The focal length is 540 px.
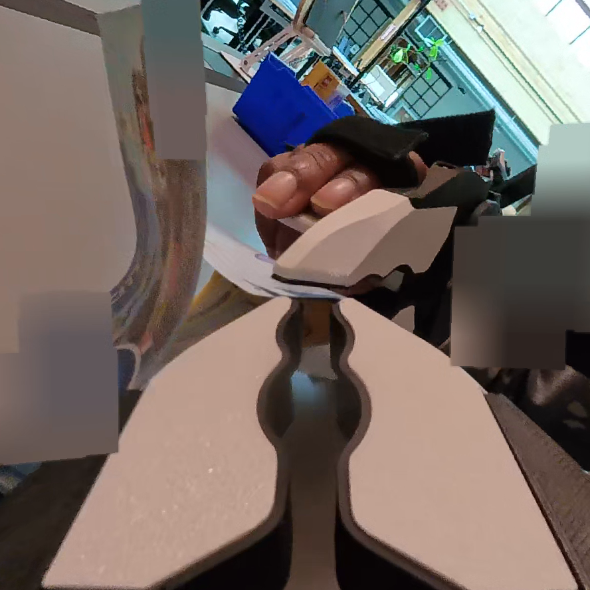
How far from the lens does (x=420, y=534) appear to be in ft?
0.218

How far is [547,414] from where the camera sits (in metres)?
0.415

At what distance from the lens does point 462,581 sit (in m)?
0.061

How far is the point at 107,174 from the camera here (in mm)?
398

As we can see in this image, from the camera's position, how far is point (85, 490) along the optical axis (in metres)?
0.074

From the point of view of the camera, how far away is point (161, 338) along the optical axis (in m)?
0.161

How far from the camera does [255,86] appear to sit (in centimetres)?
83.3

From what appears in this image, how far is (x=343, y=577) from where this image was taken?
7.3cm

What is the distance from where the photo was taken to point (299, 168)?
0.196 meters
